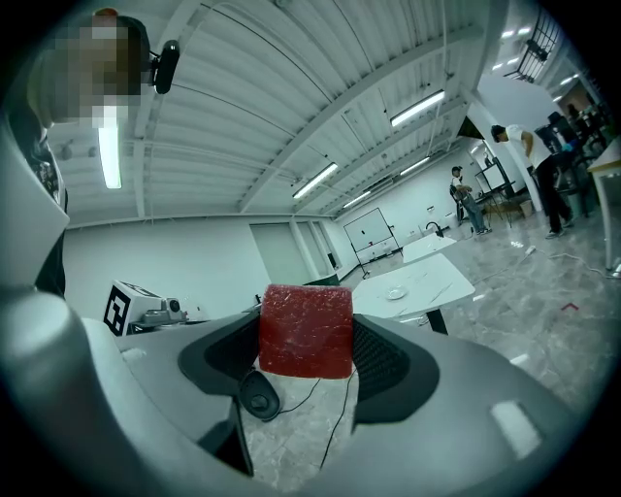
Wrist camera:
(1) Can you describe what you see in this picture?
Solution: A fisheye view shows a large white room with a metal-beamed ceiling, white tables, a few people, and a red object held between the gripper's dark jaws.
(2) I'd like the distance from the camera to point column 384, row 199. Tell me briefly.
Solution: Looks like 4.97 m.
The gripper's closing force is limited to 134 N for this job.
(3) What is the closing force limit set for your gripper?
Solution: 134 N
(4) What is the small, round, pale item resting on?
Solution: It is resting on the white table.
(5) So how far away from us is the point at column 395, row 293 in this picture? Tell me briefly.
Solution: I'd estimate 0.71 m.
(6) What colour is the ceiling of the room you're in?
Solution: The ceiling is white.
